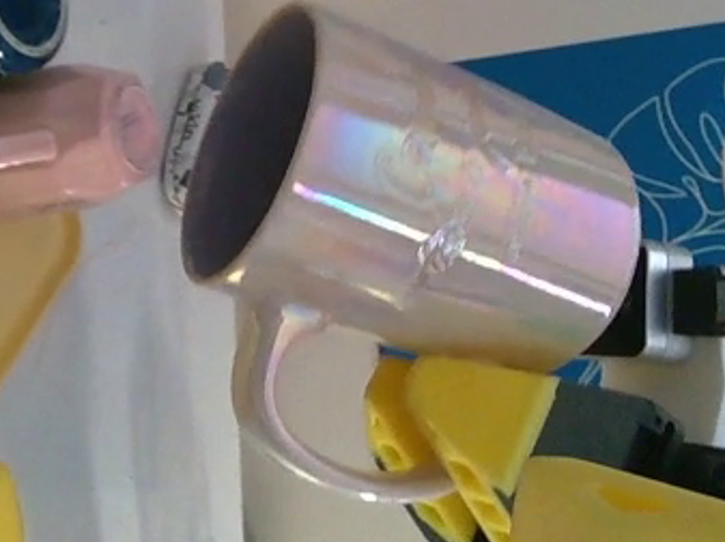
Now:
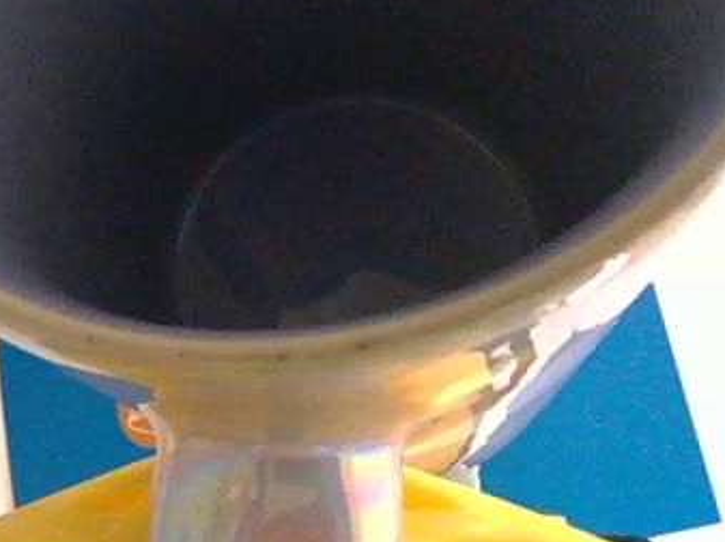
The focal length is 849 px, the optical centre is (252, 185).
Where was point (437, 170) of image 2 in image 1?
out of view
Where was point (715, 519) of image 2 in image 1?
out of view
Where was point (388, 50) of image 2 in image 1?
out of view
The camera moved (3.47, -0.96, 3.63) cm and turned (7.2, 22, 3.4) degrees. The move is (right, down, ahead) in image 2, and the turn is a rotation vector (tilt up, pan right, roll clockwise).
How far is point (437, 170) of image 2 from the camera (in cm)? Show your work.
Match in image 1: out of view, so can't triangulate
Depth by eye ~ 14.1 cm
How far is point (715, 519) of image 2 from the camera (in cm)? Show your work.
Match in image 1: out of view, so can't triangulate
Depth by eye ~ 74.3 cm
